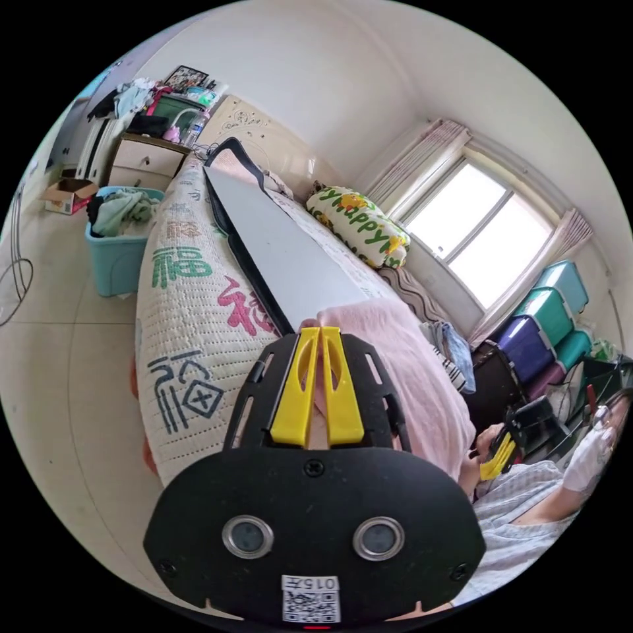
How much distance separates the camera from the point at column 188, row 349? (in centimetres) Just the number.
19.3

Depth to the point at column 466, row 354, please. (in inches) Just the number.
46.3

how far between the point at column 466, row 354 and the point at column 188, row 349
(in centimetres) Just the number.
166.1

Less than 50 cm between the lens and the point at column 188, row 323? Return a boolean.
True

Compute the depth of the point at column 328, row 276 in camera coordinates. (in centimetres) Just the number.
66.6

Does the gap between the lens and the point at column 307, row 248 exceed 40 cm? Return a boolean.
True

